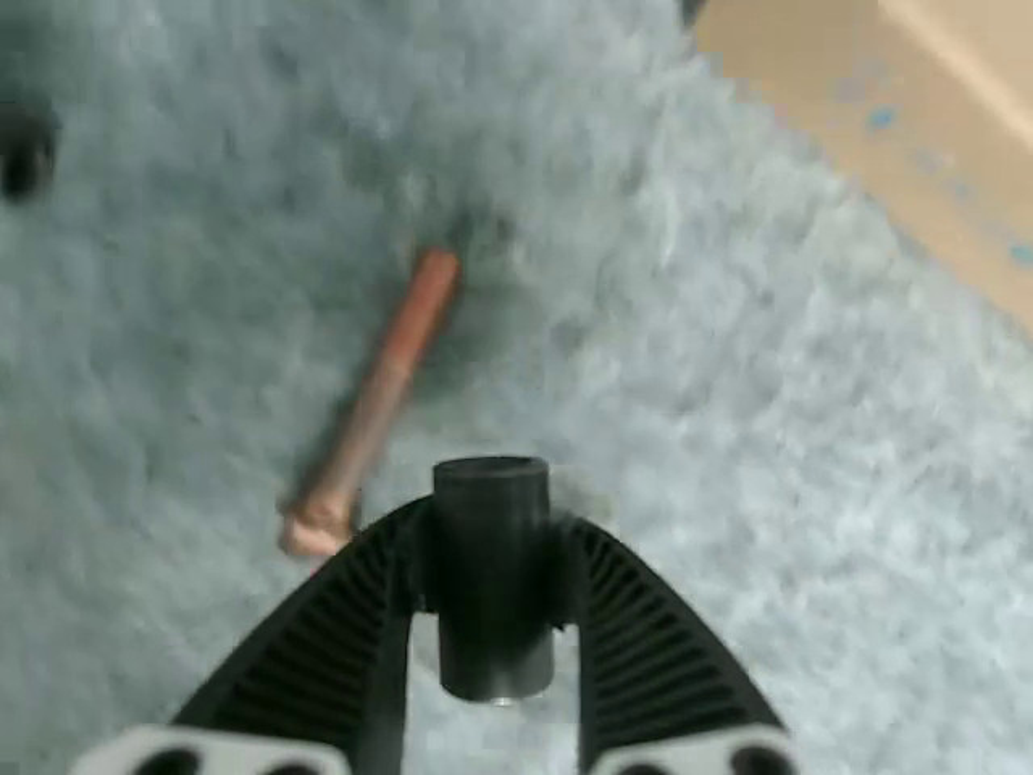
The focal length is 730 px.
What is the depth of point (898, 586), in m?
0.19
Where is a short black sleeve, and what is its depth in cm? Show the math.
Location: (489, 573)
Edge pixels: (430, 579), (575, 579)
Size in pixels = 575 − 430 = 145 px
Physical size ≈ 2.2 cm
Distance = focal length × physical size ÷ size in pixels = 730 × 2.2 ÷ 145 = 11.1 cm
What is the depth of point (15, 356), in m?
0.16
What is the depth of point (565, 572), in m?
0.11
